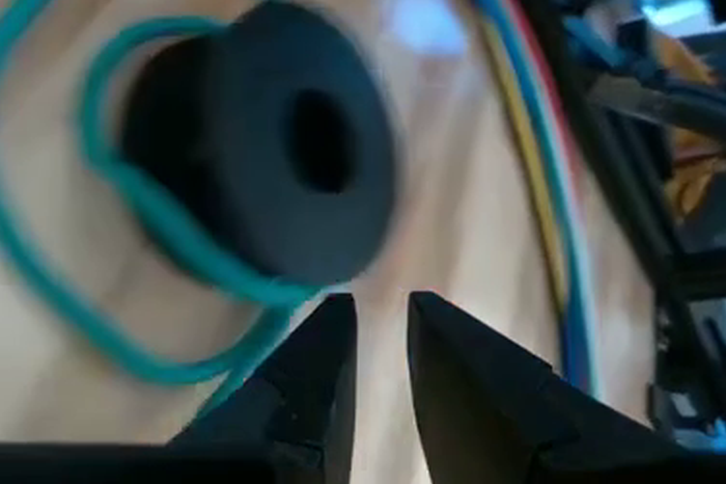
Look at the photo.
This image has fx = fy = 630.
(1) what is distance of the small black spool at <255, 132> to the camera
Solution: 13.0 centimetres.
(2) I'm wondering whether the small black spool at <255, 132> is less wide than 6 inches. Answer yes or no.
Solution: Yes.
